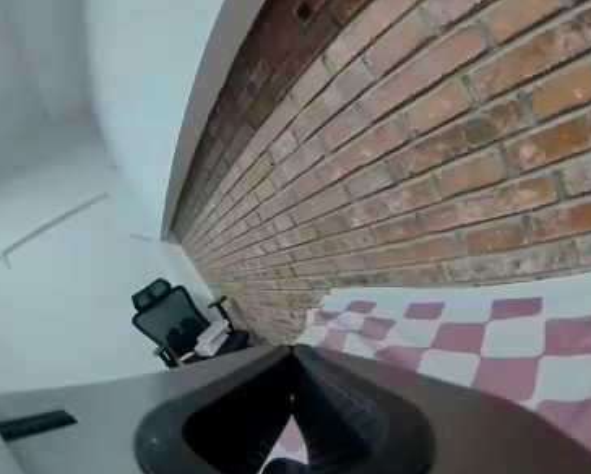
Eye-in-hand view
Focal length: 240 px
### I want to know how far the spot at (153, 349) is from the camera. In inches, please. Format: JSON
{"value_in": 80.7}

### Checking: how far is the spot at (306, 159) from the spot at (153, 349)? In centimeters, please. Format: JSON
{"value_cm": 237.9}

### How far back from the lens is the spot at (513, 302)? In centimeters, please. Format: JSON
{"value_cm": 31.7}

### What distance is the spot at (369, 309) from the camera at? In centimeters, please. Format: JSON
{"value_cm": 57.7}

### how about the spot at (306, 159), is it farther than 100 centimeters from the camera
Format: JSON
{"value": false}

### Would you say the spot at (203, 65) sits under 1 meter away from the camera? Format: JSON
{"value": true}

